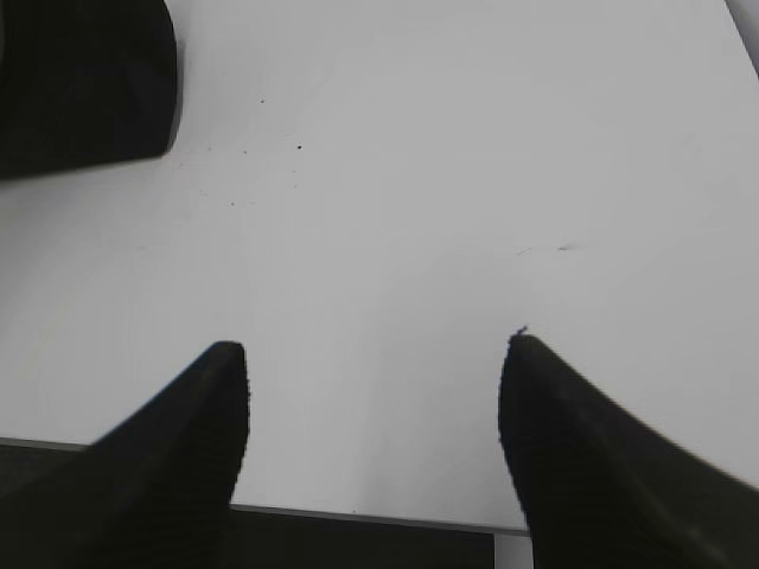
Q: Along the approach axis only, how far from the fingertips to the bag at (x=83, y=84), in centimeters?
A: 32.4 centimeters.
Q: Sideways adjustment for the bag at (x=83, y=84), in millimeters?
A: Left 195 millimeters.
